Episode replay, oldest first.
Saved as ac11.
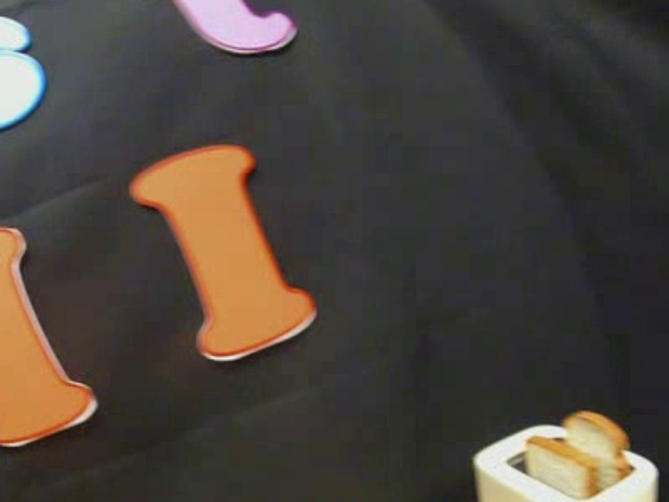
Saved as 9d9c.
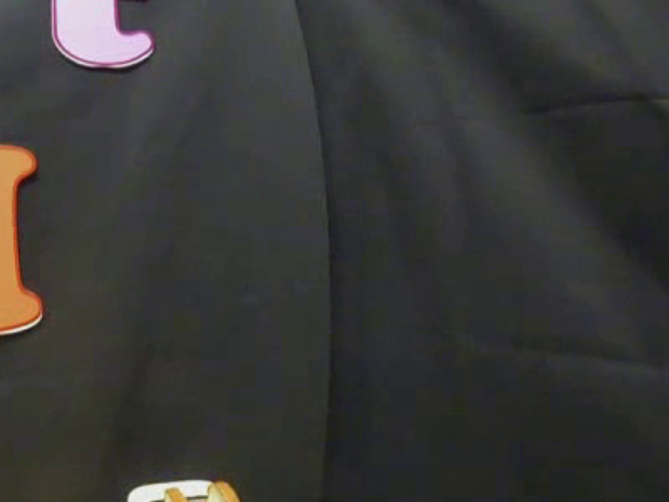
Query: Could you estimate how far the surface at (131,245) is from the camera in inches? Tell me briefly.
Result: 29.0 in, roughly.
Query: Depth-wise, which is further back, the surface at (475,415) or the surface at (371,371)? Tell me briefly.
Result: The surface at (371,371), I'd say.
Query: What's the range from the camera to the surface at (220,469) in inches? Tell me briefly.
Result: 31.4 in, roughly.
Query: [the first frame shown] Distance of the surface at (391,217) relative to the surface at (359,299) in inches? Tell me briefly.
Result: Best guess: 5.6 in.
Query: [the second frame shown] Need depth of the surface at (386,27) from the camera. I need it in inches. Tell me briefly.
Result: 33.5 in, roughly.
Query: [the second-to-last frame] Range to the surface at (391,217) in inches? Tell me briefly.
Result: 30.4 in, roughly.
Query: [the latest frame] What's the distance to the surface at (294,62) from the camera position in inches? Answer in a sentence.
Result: I'd estimate 36.3 in.
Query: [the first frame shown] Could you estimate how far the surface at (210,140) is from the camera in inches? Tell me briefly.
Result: 28.2 in from the camera.
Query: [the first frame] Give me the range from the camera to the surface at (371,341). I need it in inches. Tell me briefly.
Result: Depth: 28.8 in.
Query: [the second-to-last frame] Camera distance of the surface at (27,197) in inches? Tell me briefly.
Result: Approximately 24.4 in.
